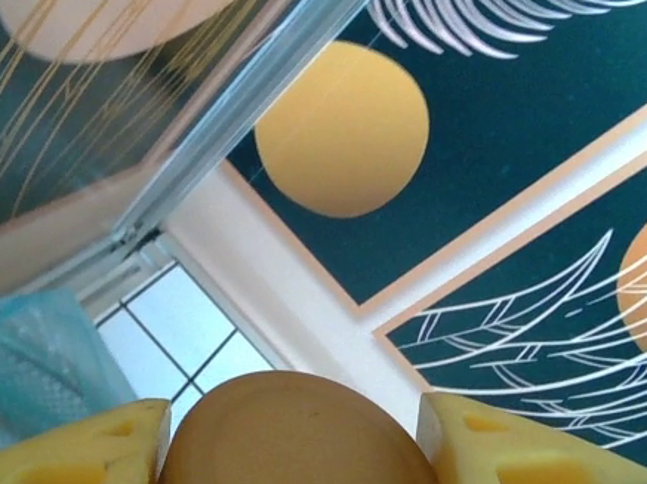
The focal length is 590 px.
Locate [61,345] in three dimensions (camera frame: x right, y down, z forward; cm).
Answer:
(-8.5, 3.3, 18.4)

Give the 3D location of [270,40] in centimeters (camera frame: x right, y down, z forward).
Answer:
(-4.8, -18.2, 51.8)

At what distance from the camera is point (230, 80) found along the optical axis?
20.94 inches

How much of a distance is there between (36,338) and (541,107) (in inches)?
17.59

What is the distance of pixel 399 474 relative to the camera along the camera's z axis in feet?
0.265

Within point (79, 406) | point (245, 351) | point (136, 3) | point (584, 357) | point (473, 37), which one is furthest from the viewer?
point (245, 351)

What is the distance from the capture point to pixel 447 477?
69 mm

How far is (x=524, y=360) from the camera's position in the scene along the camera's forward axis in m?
0.602

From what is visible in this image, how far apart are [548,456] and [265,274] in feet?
1.978

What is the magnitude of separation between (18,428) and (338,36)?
445 mm

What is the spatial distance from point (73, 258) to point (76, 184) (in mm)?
159

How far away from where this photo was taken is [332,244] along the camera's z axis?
2.050 ft

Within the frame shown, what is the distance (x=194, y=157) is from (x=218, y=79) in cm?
12.7

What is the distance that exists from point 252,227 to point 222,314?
104mm

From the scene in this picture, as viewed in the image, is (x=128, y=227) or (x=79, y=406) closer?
(x=79, y=406)

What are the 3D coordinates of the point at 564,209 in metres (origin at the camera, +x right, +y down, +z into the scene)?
(0.211, -0.029, 0.530)

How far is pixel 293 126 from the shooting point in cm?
58.6

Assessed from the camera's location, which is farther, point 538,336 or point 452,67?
point 538,336

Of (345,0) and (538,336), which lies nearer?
(345,0)

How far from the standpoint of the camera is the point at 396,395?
2.209ft

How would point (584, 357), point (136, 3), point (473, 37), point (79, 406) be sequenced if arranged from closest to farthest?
point (79, 406) < point (136, 3) < point (473, 37) < point (584, 357)

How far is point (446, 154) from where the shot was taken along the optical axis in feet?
1.790

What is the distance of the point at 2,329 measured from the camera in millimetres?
174
